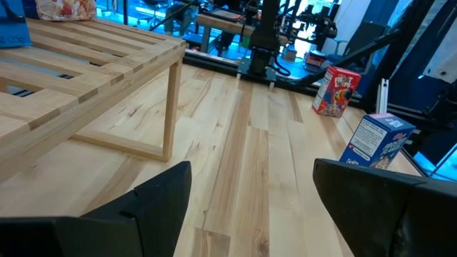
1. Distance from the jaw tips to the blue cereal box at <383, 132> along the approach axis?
196 mm forward.
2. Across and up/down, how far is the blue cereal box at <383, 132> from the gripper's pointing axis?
You'd move 196 mm right and 53 mm down.
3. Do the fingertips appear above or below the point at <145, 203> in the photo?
The fingertips appear above the point at <145, 203> in the photo.
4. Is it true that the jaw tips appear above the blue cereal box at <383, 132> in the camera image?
No.
